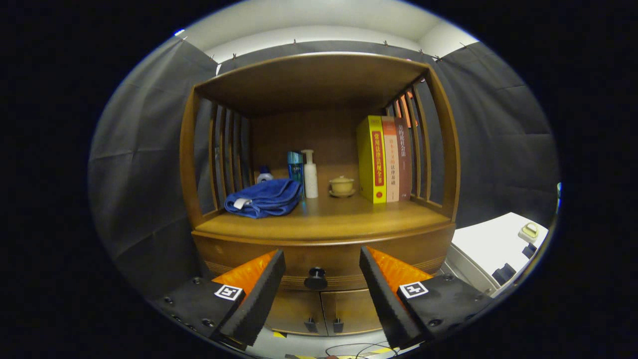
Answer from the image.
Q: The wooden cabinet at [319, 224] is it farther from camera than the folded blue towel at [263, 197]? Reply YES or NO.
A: NO
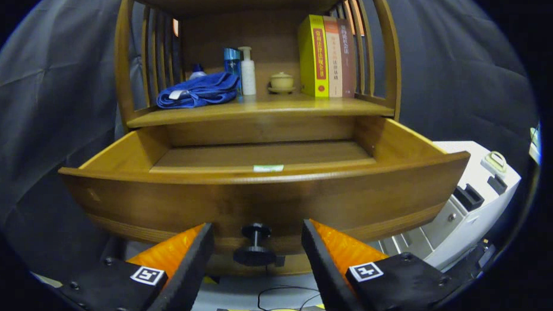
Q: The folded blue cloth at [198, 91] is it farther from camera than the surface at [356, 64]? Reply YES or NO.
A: NO
